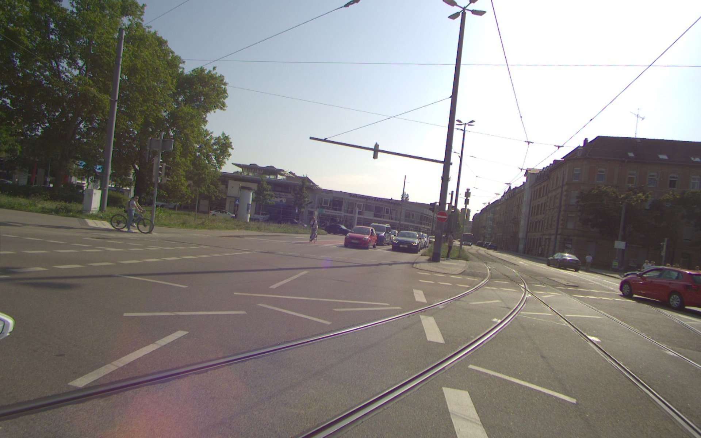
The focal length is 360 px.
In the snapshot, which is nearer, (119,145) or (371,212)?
(119,145)

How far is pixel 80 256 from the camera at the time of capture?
724 centimetres

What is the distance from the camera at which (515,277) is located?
16.4m

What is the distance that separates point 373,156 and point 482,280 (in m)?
10.2

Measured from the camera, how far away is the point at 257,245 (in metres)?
15.9

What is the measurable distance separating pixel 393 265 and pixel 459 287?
11.8 ft

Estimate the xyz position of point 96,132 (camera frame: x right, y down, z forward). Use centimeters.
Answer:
(-1966, -716, 2773)

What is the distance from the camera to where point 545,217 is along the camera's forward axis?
6602 centimetres

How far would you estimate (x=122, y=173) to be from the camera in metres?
45.9

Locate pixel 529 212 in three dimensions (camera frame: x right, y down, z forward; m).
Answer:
(37.33, -3.34, 75.69)

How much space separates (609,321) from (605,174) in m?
55.7

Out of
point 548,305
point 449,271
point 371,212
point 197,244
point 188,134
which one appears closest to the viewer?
point 548,305

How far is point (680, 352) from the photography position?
638 cm

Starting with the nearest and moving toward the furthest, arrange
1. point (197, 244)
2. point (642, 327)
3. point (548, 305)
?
point (642, 327) → point (548, 305) → point (197, 244)

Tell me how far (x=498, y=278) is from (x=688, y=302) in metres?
6.06

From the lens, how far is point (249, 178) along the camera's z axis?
66239mm

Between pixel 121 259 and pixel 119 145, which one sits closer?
pixel 121 259

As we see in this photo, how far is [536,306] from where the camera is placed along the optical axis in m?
9.08

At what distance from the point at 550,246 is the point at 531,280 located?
5328 cm

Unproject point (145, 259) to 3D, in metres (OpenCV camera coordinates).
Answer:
(-4.54, 0.65, 7.93)

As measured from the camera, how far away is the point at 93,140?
33079 mm

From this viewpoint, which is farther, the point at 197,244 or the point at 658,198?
the point at 658,198

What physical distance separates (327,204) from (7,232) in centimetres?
5930
